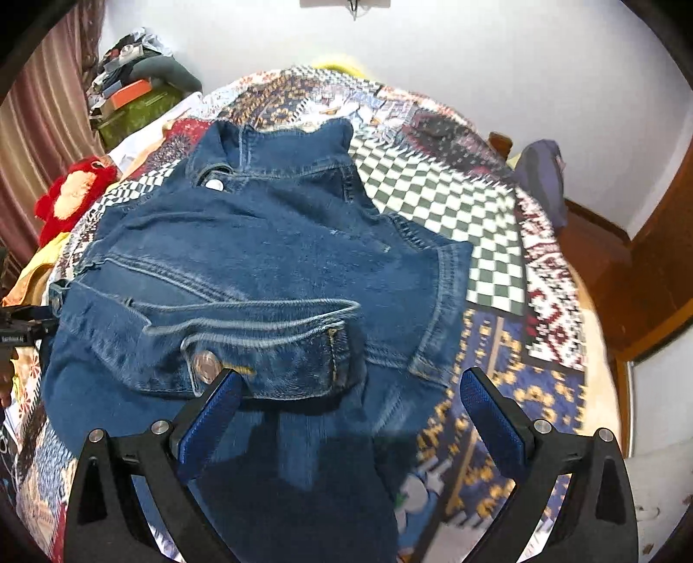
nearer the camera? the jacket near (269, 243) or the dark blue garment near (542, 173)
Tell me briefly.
Closer: the jacket
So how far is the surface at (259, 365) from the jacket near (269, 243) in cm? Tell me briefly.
roughly 10.1 cm
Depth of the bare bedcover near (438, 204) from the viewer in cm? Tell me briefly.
Somewhere near 26.6 cm.
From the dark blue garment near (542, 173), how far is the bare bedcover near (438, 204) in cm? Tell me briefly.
Approximately 115.8 cm.
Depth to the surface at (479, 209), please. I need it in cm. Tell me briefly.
About 26.4 cm.
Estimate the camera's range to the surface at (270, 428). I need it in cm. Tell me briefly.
13.2 cm or so.
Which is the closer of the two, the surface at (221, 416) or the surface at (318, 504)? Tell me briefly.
Looks like the surface at (221, 416).
